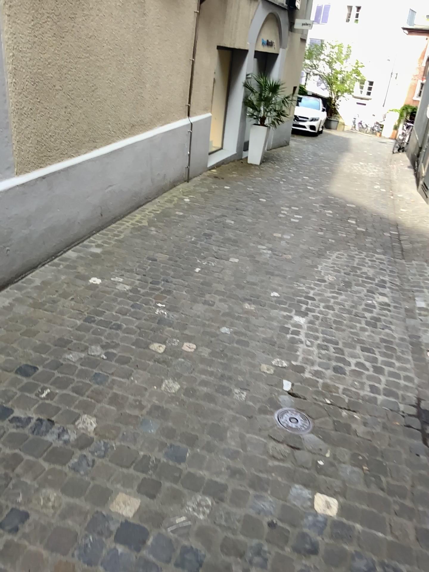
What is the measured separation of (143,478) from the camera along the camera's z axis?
6.13 feet

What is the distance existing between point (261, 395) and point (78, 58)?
8.89 ft

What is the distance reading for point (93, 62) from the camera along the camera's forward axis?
367cm

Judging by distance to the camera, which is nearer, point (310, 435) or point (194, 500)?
point (194, 500)

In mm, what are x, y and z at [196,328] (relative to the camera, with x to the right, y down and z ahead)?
(-108, 309, 3010)

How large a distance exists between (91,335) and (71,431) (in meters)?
0.80

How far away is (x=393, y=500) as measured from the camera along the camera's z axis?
1939 millimetres

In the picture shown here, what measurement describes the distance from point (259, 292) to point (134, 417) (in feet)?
5.52

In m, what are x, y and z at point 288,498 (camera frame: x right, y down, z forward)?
(0.29, 0.86, 1.87)

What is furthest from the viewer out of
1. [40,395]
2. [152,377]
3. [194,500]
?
[152,377]

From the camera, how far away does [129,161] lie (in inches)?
183

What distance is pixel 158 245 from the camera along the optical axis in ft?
13.9

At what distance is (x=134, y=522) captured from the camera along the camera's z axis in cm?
168

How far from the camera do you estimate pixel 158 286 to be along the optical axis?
3480 mm

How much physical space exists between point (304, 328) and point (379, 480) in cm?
127

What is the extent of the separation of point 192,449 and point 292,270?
234 cm

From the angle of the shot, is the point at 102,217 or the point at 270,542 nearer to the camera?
the point at 270,542

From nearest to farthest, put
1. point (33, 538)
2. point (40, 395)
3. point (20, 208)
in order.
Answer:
point (33, 538) < point (40, 395) < point (20, 208)

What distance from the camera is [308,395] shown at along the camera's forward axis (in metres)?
2.52

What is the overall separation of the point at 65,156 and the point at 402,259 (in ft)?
10.9

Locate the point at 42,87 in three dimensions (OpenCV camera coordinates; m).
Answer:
(-1.11, -1.25, 3.08)

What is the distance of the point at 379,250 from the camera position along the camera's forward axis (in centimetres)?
495

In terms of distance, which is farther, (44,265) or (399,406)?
(44,265)
